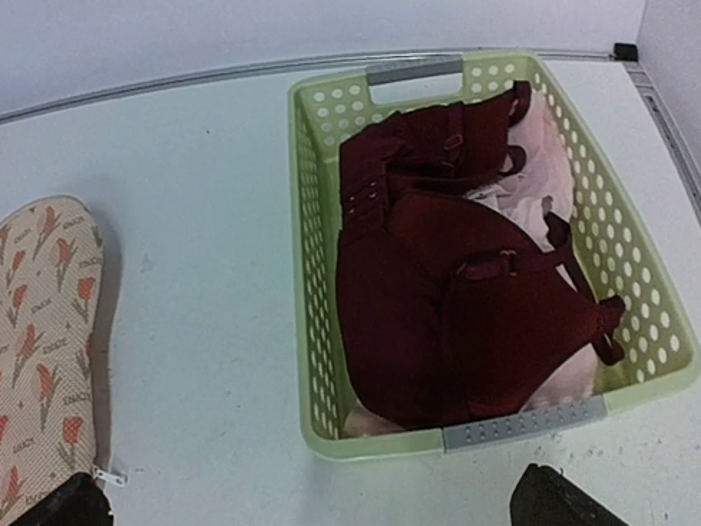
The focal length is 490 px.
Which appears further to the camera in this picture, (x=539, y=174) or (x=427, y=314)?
(x=539, y=174)

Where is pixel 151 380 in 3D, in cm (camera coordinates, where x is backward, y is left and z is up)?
(-33.5, 14.5, -8.7)

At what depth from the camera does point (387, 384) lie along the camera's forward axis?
25.7 cm

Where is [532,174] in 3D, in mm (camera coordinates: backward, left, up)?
(-336, -131, 63)

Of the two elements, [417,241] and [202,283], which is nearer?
[417,241]

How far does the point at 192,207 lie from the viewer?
43.1cm

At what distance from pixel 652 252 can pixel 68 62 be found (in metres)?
0.723

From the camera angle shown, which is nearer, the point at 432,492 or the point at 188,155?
the point at 432,492

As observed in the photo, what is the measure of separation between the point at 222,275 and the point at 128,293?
0.282ft

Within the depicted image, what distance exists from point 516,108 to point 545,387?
0.210 meters

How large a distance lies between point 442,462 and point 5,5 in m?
0.741

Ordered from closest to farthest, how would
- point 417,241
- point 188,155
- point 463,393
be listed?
point 463,393 → point 417,241 → point 188,155

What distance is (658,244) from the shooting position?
0.341 metres

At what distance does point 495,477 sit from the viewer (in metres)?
0.268

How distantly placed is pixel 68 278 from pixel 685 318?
42.8 cm

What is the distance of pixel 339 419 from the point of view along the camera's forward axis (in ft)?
0.891

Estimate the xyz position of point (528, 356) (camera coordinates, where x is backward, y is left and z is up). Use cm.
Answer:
(-25.5, -9.7, -5.0)

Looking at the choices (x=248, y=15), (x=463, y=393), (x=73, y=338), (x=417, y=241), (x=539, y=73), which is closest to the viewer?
(x=463, y=393)

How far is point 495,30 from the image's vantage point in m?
0.526

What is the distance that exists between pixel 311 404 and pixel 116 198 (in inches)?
13.36

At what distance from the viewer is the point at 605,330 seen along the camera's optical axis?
0.830 ft

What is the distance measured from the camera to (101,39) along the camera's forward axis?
555mm

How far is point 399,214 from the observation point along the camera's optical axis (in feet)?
0.926
